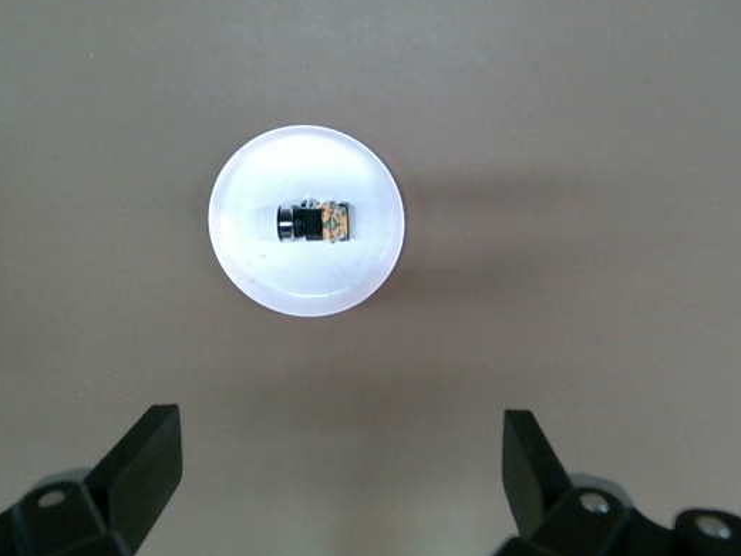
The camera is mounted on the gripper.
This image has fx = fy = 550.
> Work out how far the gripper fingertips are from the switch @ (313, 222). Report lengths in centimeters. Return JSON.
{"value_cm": 35.1}
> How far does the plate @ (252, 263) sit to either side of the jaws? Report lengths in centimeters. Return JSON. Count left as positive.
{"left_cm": 11.4}
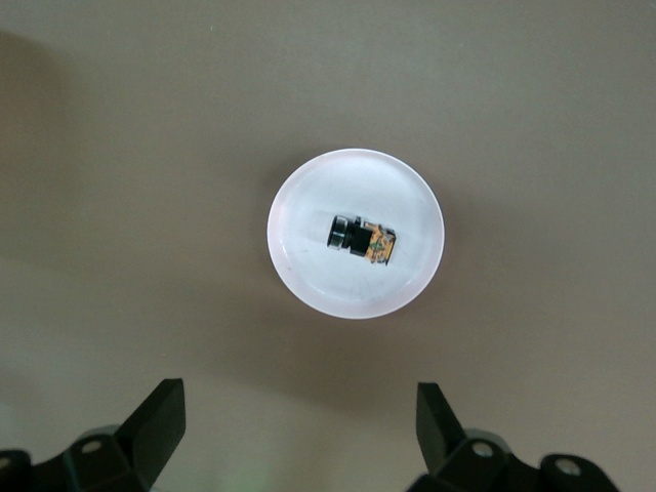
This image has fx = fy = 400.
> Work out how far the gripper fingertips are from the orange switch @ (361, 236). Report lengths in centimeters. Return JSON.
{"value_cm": 25.0}
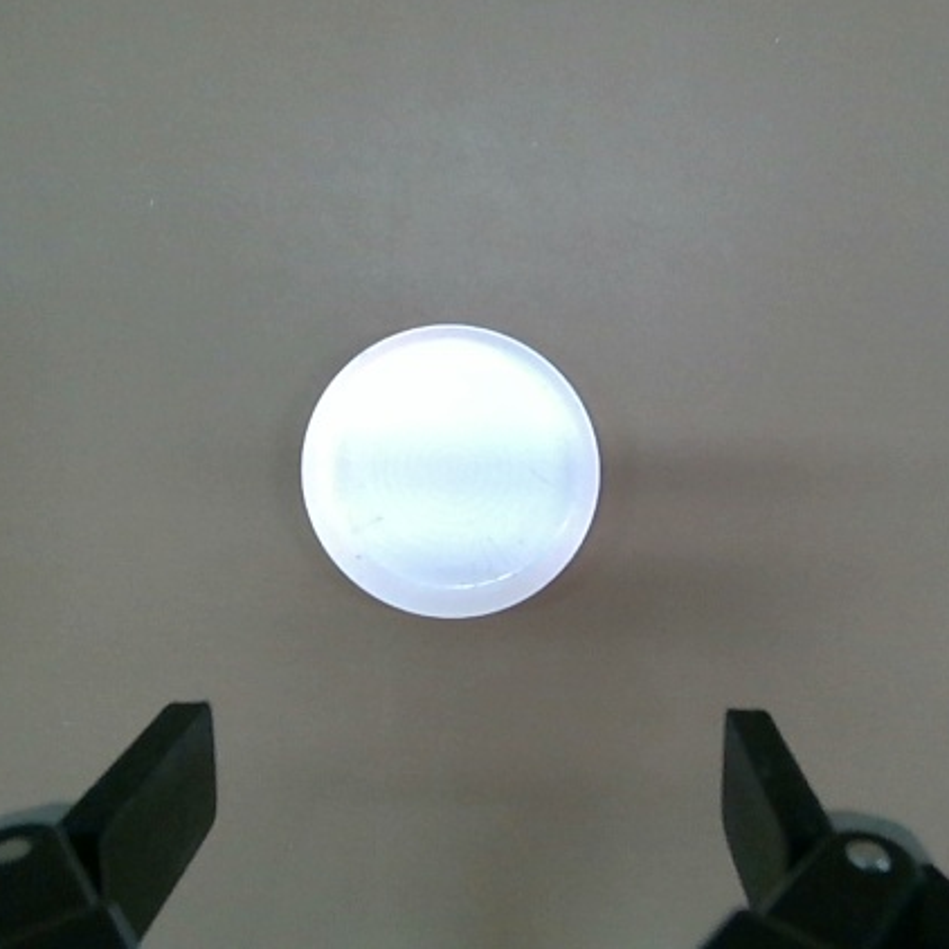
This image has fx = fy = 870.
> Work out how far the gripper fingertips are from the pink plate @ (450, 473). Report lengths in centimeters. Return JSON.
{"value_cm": 39.4}
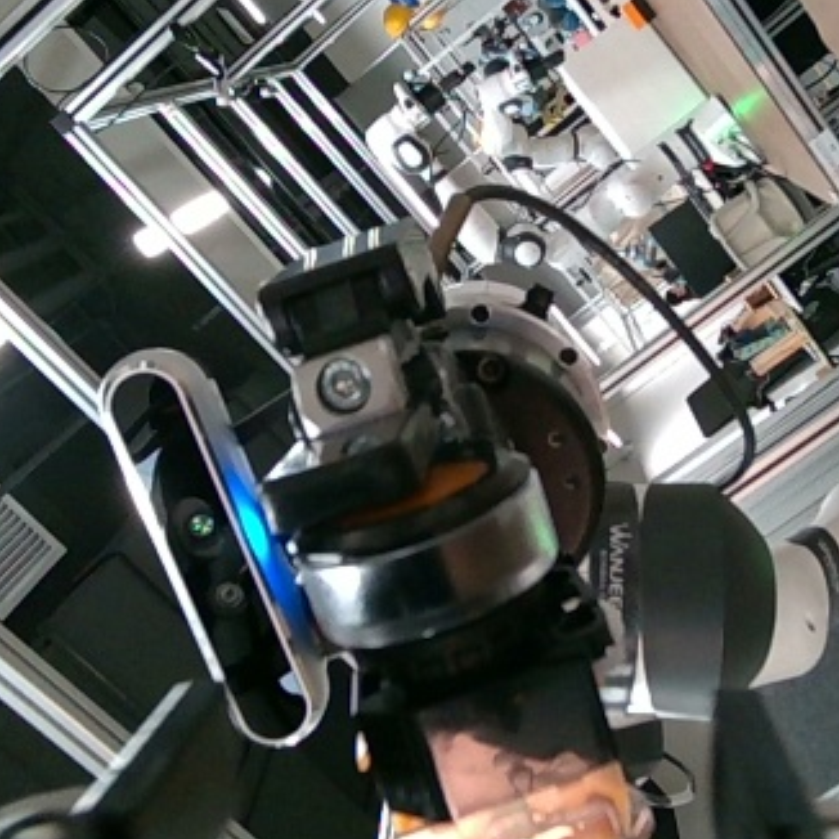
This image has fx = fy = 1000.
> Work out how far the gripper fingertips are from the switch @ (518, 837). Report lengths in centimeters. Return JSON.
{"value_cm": 10.4}
